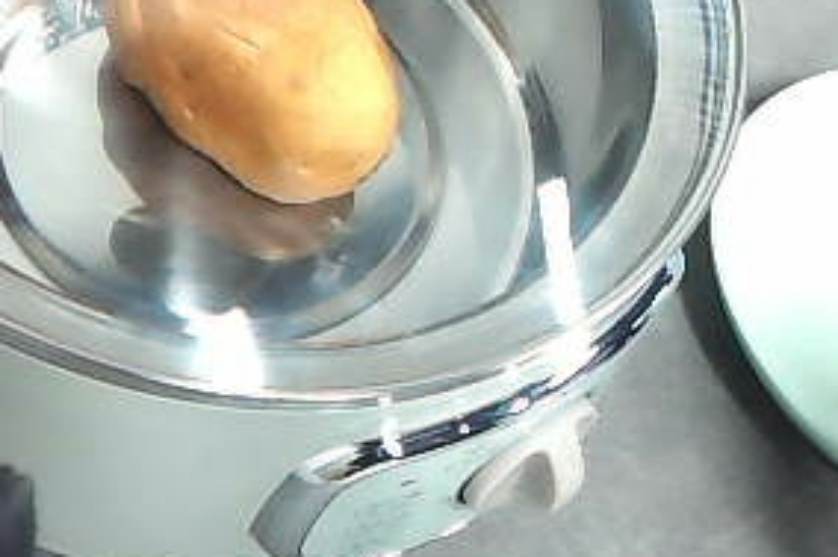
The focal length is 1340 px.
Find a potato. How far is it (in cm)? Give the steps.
Position in the image: (264, 63)
Edge pixels: (111, 6), (397, 124)
Size in the image = sqrt((397 - 111)**2 + (124 - 6)**2) = 309 px
Real size ~ 8.3 cm
Distance from the camera = focal length * real size / size in the image = 1340 * 8.3 / 309 = 36.0 cm
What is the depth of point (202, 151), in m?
0.379
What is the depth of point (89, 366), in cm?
25.3
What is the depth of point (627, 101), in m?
0.368
